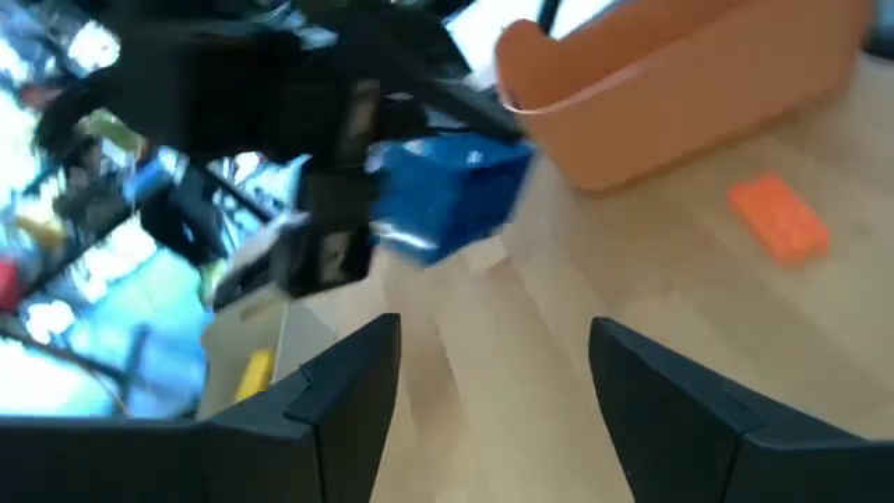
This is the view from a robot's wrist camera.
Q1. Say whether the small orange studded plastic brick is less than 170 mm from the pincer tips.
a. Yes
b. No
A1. b. No

